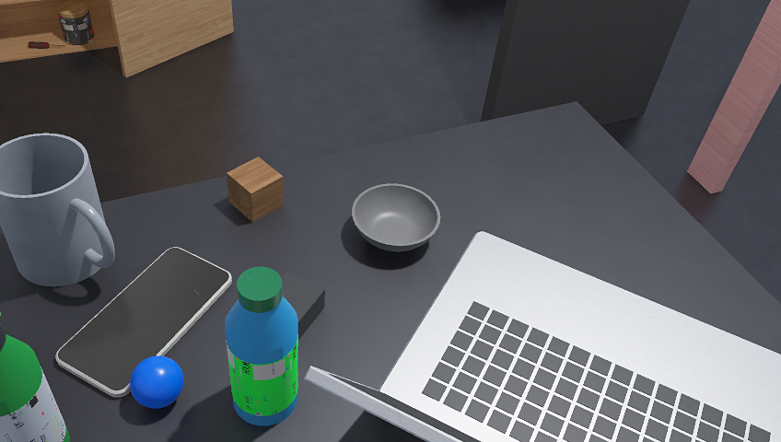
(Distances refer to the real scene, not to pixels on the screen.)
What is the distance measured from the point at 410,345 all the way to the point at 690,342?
25.3 cm

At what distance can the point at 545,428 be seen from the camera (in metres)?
0.581

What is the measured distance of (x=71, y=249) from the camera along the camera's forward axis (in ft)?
2.071

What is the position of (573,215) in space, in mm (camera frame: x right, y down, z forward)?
(194, -6, 782)

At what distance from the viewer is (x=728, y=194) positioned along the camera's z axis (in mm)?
1934

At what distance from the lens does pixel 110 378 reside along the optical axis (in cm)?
58.3

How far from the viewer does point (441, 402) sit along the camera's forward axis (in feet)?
1.938

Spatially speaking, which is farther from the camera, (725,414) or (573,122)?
(573,122)

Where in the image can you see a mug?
(54,216)

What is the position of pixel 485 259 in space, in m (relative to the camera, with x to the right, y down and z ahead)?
(0.092, 0.037, 0.708)

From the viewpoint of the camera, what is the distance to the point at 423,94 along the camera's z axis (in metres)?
2.135

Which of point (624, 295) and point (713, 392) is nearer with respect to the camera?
point (713, 392)

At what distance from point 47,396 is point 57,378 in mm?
95

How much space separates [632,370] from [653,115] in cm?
169.2

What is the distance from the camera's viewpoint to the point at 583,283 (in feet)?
2.287

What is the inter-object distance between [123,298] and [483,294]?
32.0 cm

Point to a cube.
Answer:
[255, 189]

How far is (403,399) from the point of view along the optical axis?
0.590 meters

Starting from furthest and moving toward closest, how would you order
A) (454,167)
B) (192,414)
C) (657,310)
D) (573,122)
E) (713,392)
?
(573,122)
(454,167)
(657,310)
(713,392)
(192,414)
